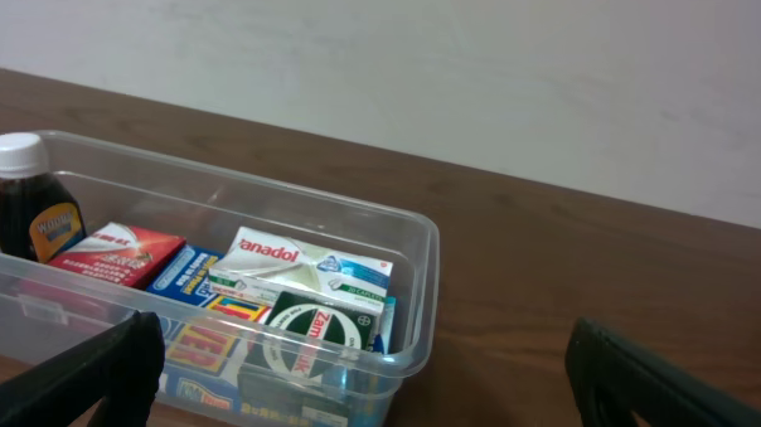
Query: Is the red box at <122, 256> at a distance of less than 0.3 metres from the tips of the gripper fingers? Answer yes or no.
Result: yes
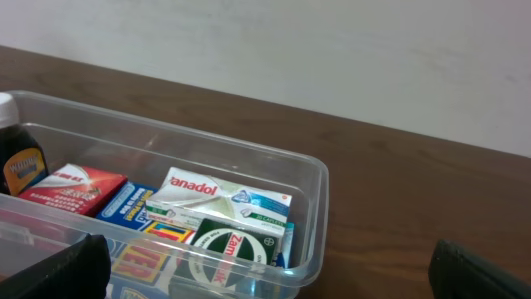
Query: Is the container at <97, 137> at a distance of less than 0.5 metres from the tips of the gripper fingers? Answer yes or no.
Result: yes
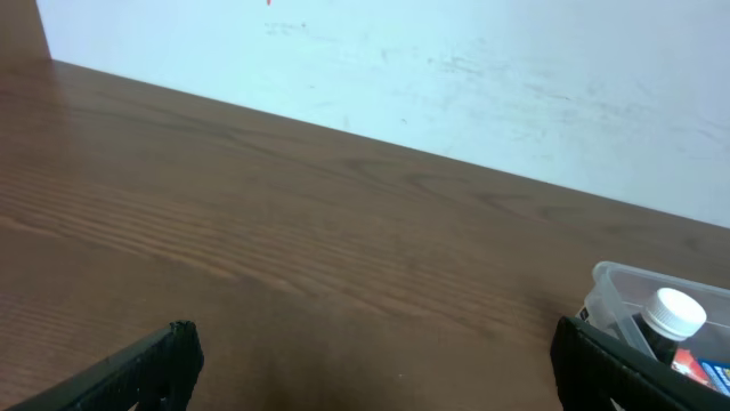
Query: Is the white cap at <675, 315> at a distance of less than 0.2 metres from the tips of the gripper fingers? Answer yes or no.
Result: no
